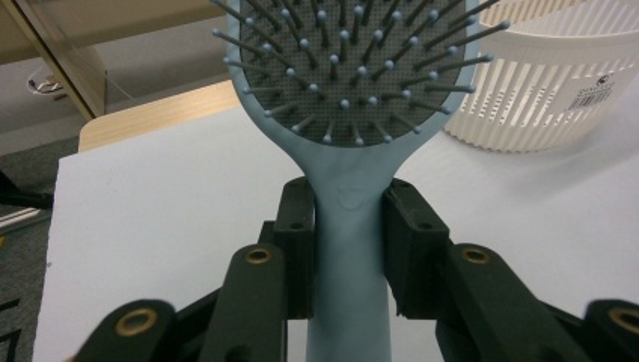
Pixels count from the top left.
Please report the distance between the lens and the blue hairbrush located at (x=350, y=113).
about 85 mm
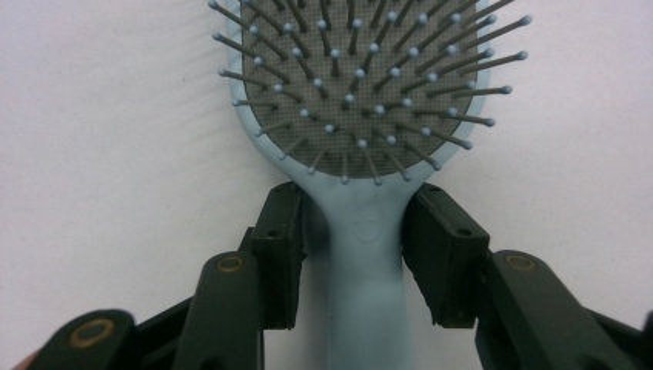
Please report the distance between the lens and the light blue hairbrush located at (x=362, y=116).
about 79 mm
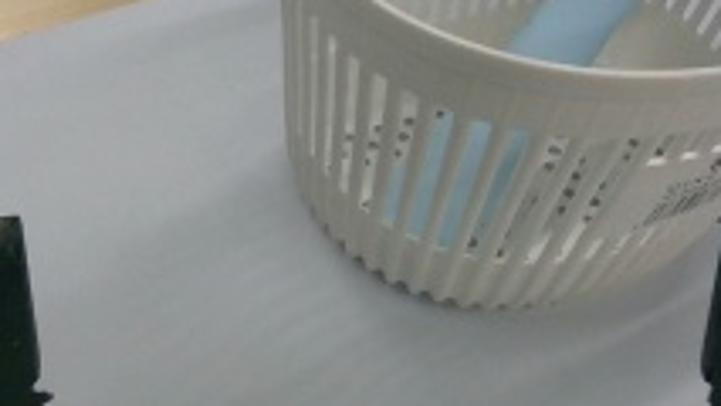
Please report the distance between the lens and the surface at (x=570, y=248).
about 196 mm
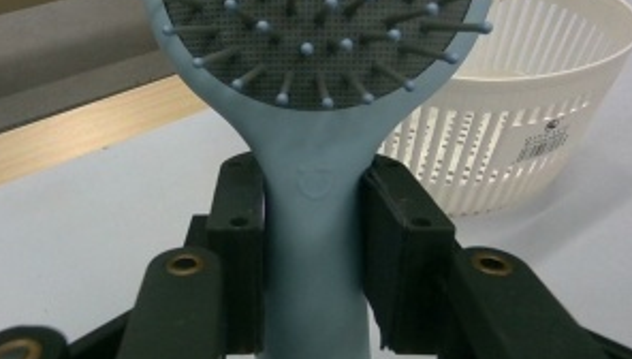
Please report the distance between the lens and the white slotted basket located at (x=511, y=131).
about 234 mm
